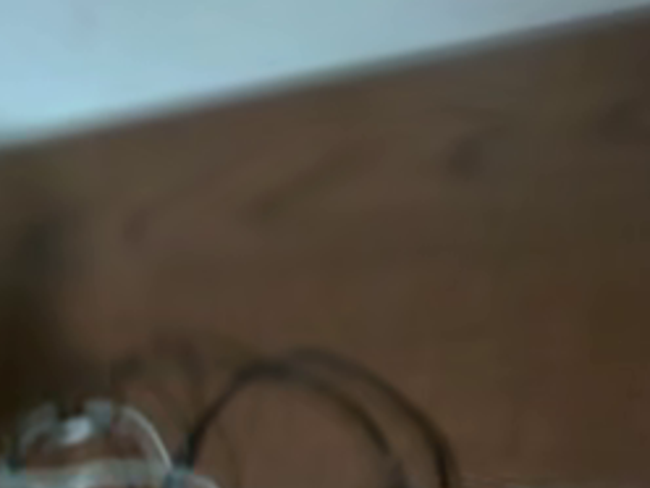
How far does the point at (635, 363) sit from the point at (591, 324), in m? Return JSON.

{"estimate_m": 0.032}

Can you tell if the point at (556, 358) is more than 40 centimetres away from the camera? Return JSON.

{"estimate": true}

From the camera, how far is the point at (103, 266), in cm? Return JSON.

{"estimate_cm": 63.5}

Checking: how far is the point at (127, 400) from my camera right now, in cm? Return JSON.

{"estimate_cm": 58.0}

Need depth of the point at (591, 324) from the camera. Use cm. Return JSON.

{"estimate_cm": 52.0}

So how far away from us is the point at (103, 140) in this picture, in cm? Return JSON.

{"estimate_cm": 68.7}

